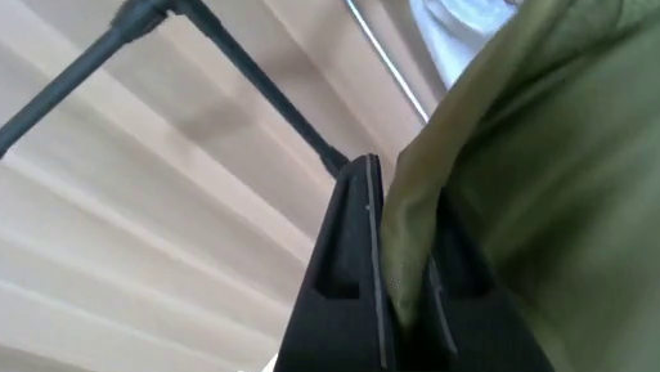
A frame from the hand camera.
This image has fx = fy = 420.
(1) How far from pixel (97,129) is pixel (201,228)?
A) 16.2 cm B) 33.8 cm
Solution: B)
(2) Estimate the camera's range to pixel (390,62).
A) 49.3 cm B) 81.7 cm
Solution: B)
(3) Which of pixel (284,63) and pixel (201,228) is the camera farther from?
A) pixel (201,228) B) pixel (284,63)
Solution: A)
(4) In this picture, how far from the camera is pixel (308,75)?
A) 120.5 cm B) 81.5 cm
Solution: B)
(5) Compute the depth of pixel (89,242) in camera coordinates.
A) 103.4 cm B) 58.7 cm
Solution: A)
(6) If I'm looking through this camera, how far away is pixel (97,129)?
A) 152.6 cm B) 491.3 cm C) 273.8 cm D) 85.0 cm
Solution: D)
